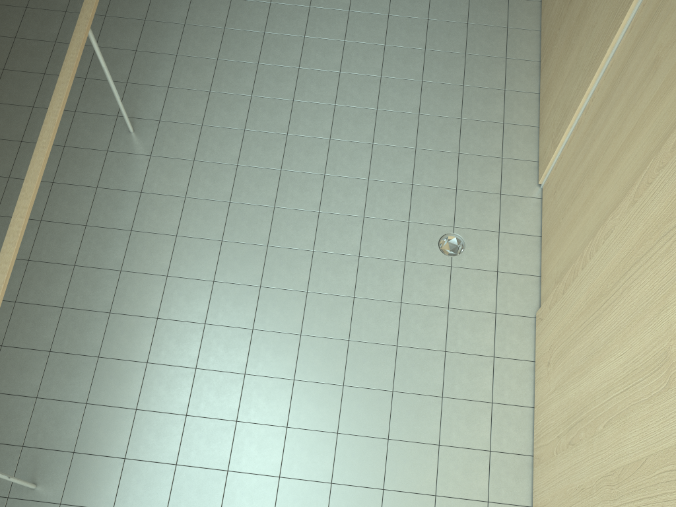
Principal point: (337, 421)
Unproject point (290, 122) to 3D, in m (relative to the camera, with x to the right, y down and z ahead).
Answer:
(-0.36, -2.26, 4.24)

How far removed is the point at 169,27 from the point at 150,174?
4.64 ft

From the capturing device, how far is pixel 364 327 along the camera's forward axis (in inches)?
148

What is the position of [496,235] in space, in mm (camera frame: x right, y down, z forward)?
(1124, -1322, 3987)

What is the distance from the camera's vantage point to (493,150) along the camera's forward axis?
420 cm

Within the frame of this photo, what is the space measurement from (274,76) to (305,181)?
39.5 inches

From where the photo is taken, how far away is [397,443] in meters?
3.54

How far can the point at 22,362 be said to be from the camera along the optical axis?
365 centimetres

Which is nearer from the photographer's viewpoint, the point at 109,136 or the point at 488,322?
the point at 488,322

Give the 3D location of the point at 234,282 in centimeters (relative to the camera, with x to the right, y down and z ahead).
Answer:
(-71, -95, 384)

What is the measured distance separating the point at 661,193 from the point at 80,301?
341 centimetres

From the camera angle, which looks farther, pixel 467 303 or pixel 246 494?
pixel 467 303

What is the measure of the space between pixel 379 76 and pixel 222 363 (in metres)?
2.65

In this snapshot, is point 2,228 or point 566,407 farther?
point 2,228

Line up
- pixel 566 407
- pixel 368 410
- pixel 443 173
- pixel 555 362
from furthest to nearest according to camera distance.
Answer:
pixel 443 173 → pixel 368 410 → pixel 555 362 → pixel 566 407

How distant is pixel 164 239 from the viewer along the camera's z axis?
12.9ft

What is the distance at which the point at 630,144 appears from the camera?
2739 millimetres

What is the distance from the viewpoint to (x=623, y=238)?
262cm

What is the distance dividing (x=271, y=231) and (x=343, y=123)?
1080mm

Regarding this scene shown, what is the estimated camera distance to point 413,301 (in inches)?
151

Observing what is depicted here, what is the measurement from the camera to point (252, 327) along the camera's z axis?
375 cm

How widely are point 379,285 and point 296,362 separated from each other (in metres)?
0.80

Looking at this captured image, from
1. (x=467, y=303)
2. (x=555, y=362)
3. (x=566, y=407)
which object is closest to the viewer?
(x=566, y=407)
